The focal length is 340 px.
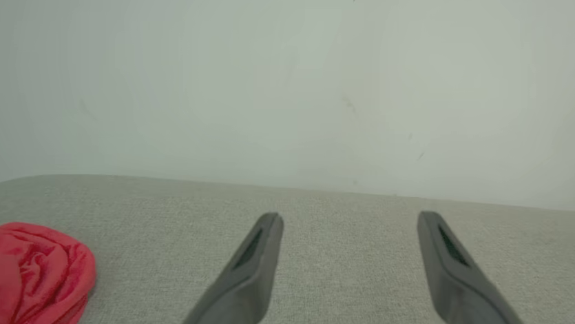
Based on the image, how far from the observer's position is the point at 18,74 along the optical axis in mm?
569

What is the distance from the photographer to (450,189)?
669 mm

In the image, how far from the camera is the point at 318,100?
0.590m

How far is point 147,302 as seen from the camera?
242mm

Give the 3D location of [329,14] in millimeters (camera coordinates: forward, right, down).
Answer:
(536, 65, -231)

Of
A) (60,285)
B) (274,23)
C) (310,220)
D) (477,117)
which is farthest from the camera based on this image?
(477,117)

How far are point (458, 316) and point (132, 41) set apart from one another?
0.594 metres

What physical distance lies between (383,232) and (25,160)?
612 mm

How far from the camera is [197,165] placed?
0.633 meters

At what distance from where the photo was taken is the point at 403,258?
30.0 centimetres

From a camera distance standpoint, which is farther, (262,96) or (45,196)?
(262,96)

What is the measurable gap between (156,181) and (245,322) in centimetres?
38.9

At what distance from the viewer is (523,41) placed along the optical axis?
1.808ft

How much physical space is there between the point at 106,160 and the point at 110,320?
17.97 inches

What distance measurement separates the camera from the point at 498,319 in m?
0.058

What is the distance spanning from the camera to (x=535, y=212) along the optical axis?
1.428ft

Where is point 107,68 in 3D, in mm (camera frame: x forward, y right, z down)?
(567, -275, -143)

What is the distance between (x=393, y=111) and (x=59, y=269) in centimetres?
52.0

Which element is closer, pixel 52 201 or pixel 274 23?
pixel 52 201

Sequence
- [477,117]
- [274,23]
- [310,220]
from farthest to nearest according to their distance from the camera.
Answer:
1. [477,117]
2. [274,23]
3. [310,220]

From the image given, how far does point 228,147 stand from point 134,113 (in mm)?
156

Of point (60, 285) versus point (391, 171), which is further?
point (391, 171)

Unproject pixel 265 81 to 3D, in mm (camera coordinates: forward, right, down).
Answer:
(576, -36, -133)
